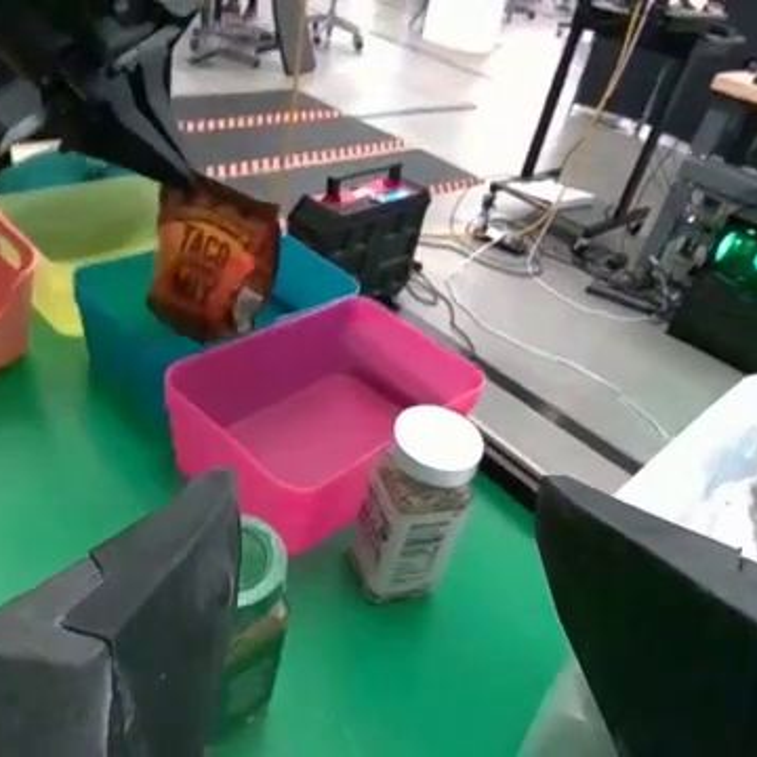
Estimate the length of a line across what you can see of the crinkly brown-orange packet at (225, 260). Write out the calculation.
Real size ≈ 7.7 cm
Opposite edges: (157, 252), (276, 266)
Size in pixels = √((276 − 157)² + (266 − 252)²) = 120 px
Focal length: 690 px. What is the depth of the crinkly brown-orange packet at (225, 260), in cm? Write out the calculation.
Depth = focal length × real size / size in pixels = 690 × 7.7 / 120 = 44.3 cm
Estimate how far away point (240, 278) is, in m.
0.438
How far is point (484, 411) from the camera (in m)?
2.009
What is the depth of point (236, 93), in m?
4.119
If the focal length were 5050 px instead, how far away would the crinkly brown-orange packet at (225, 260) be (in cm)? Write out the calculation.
Depth = focal length × real size / size in pixels = 5050 × 7.7 / 120 = 324.0 cm
